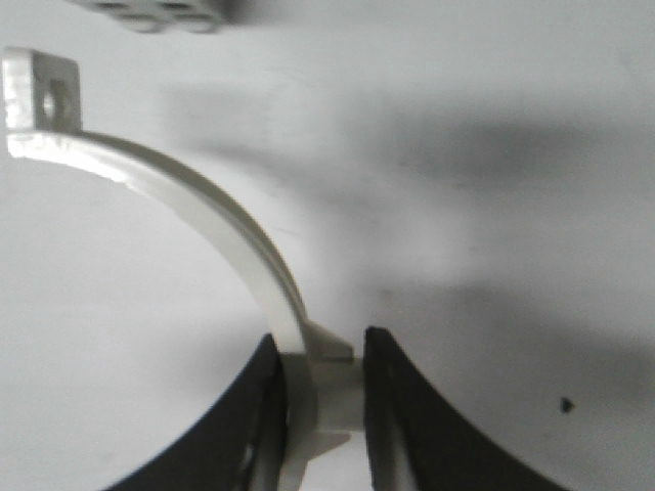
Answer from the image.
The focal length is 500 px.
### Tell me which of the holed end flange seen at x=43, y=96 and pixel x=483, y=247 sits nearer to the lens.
Looks like the holed end flange seen at x=43, y=96.

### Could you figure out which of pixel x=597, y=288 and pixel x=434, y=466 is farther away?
That's pixel x=597, y=288.

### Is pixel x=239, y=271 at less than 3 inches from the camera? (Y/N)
N

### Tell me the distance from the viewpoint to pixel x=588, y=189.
It's about 6.3 inches away.

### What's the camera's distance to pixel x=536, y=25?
About 6.1 inches.

